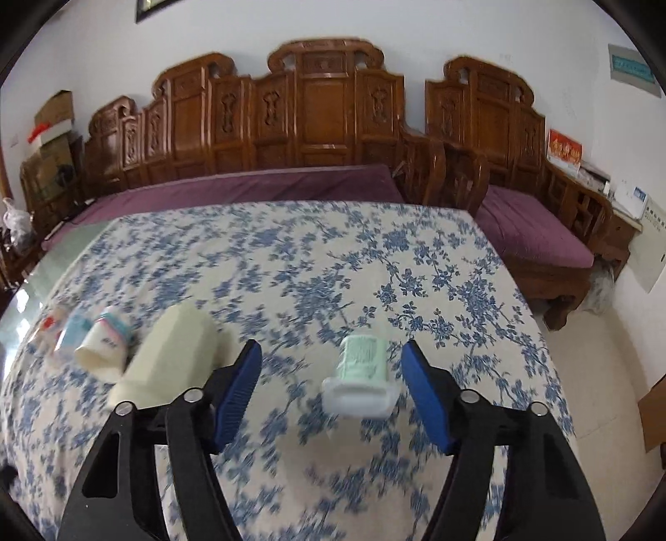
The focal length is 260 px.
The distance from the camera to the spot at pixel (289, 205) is 536 mm.
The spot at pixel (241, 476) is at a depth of 169 mm.
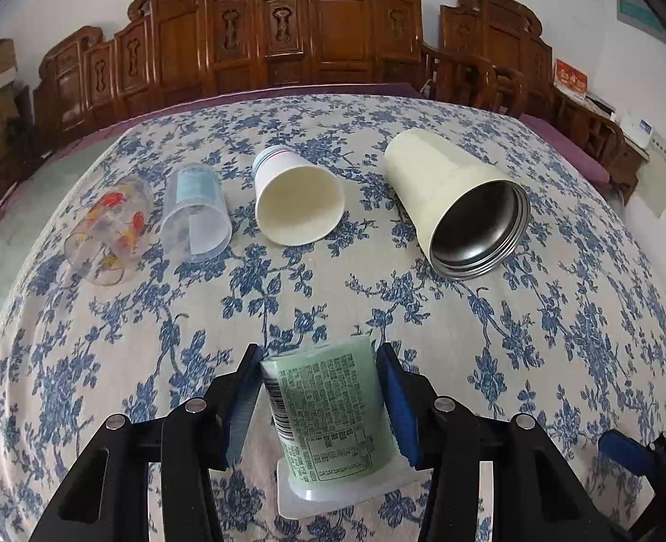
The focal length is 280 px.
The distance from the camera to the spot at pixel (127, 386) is 148 mm.
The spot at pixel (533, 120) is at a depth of 939 mm.
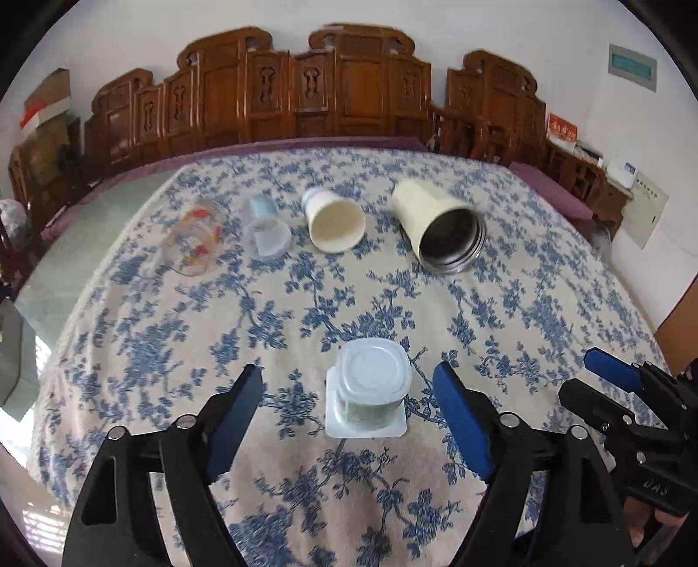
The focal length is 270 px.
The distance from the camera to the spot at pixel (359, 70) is 962 mm.
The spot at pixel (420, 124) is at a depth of 1130 mm.
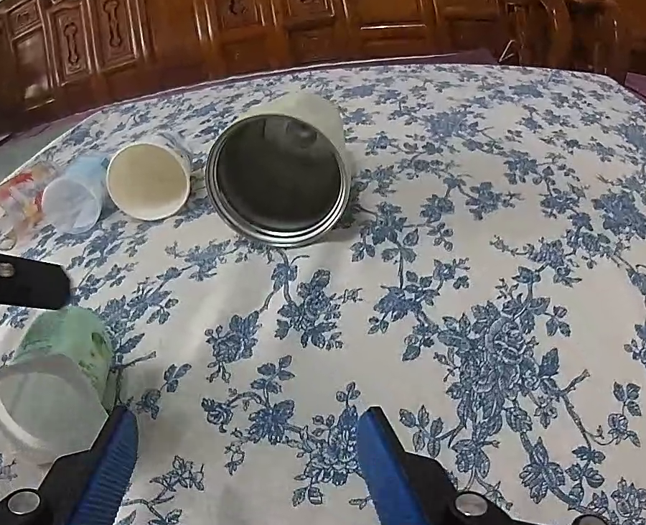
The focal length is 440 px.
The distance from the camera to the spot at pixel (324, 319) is 238 mm.
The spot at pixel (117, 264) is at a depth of 312 mm.
